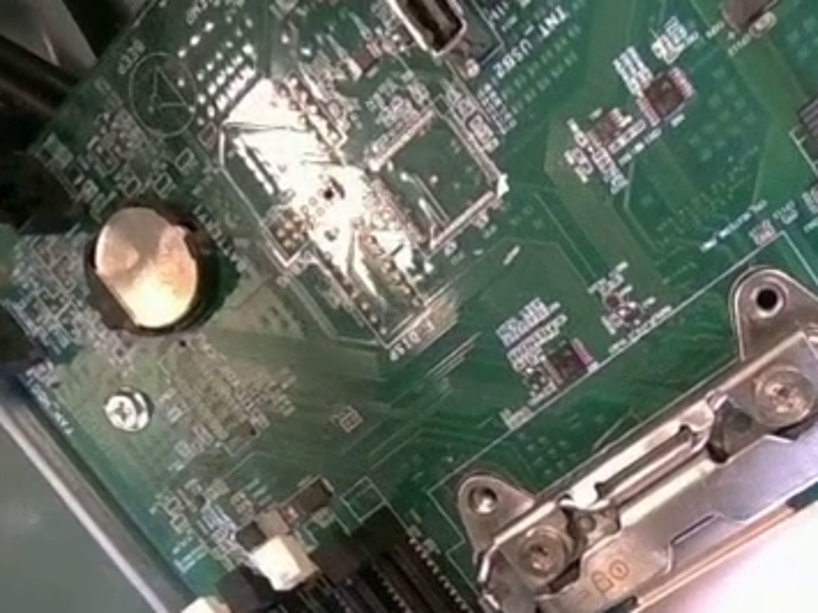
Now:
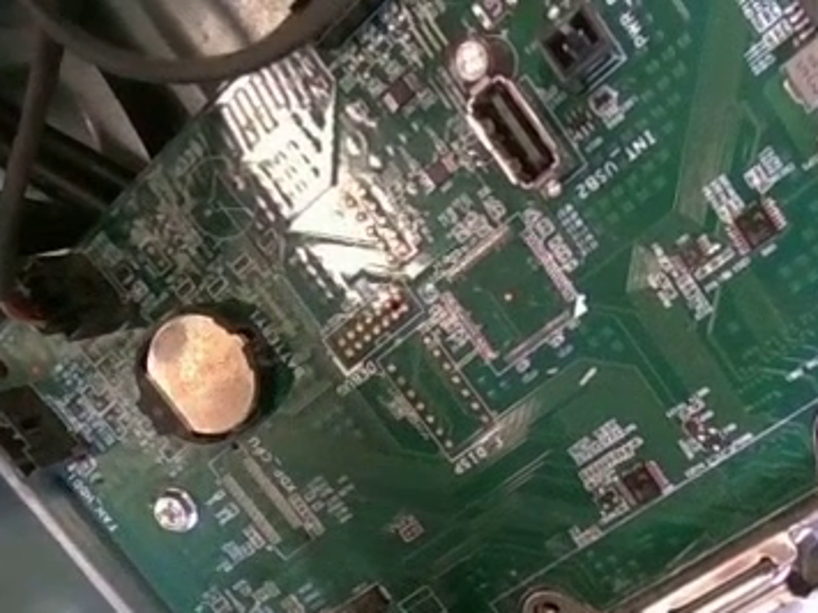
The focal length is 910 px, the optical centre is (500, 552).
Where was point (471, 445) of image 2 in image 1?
[404, 331]
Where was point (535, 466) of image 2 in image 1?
[466, 349]
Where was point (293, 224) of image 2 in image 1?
[231, 117]
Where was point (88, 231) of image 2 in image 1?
[40, 133]
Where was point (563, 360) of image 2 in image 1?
[488, 241]
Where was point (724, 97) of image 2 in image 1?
out of view
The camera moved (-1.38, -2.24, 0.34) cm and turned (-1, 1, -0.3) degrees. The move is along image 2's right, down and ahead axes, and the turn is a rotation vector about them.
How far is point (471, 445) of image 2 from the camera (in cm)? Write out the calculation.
In image 1: (404, 331)
Lens distortion: small
Corrected for the turn = (404, 331) rotated by (1, -1, 0.3) degrees = (389, 313)
Parallax in y = 313 - 445 = -132 px
Pixels from centre = 313 - 552 = -239 px
Depth = (focal length · move down - pixels from centre · move ahead) / parallax = (910 · (-2.24) - (-239) · 0.34) / (-132) = (-2038.4 - (-81.26)) / (-132) = -1957.14 / (-132) = 14.8 cm
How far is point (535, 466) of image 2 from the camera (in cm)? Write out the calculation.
In image 1: (466, 349)
Lens distortion: small
Corrected for the turn = (466, 349) rotated by (1, -1, 0.3) degrees = (451, 332)
Parallax in y = 332 - 466 = -134 px
Pixels from centre = 332 - 552 = -220 px
Depth = (focal length · move down - pixels from centre · move ahead) / parallax = (910 · (-2.24) - (-220) · 0.34) / (-134) = (-2038.4 - (-74.8)) / (-134) = -1963.6 / (-134) = 14.7 cm
